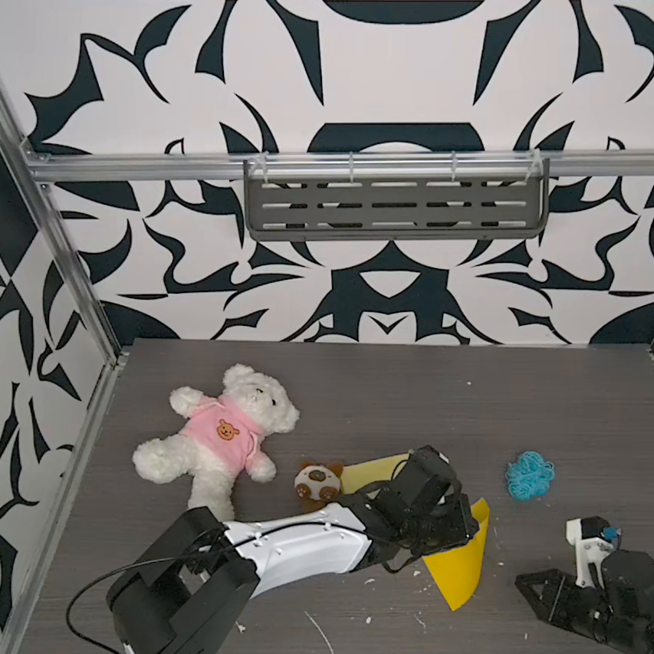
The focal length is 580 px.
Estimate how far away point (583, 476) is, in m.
1.02
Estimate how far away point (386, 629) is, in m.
0.87
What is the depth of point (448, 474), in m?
0.71
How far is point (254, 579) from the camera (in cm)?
48.0
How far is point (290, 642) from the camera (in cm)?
86.1
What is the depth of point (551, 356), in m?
1.24
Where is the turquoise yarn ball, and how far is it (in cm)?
(529, 477), 99.9 cm
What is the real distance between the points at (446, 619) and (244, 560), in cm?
48.2
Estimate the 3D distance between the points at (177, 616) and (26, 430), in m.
0.66
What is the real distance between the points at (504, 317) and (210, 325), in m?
0.61
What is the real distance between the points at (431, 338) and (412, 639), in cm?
63.5
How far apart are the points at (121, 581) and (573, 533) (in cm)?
55.0
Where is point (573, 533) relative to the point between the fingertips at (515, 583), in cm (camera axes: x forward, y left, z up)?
-4.3, -6.4, 7.8
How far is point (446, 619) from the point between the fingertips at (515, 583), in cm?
13.4
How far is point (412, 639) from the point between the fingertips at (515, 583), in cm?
18.1
